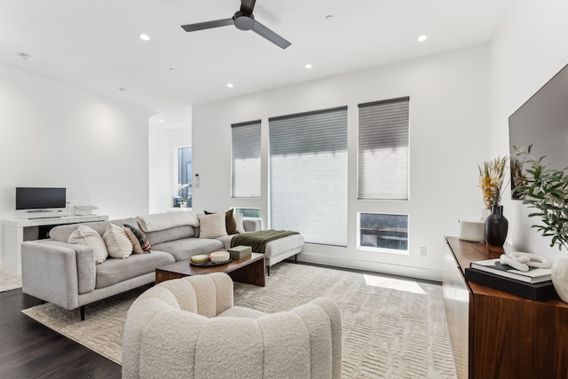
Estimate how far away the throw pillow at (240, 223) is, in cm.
460.9
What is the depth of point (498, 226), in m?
2.154
